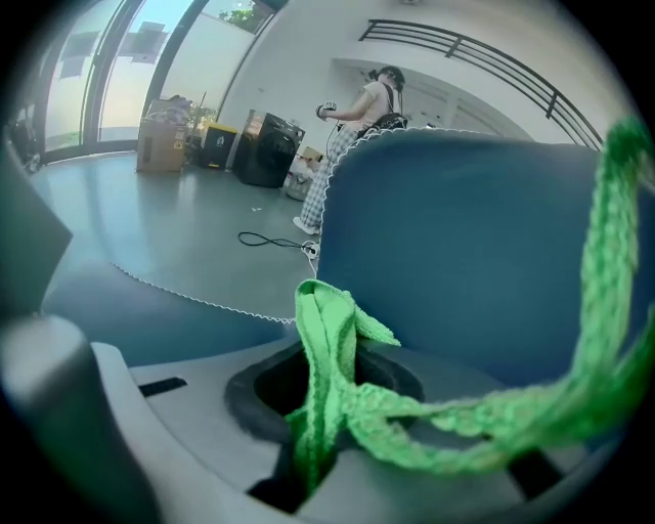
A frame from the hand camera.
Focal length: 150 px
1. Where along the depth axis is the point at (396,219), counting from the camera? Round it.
Close to 0.10 meters.
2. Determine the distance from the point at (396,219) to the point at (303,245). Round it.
1.13 meters
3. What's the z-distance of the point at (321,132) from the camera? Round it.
2.59 meters from the camera.
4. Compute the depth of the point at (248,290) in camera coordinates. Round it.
The depth is 0.68 meters.
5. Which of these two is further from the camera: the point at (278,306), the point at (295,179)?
The point at (295,179) is the farther one.
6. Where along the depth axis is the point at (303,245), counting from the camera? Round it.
Estimated at 1.21 meters.
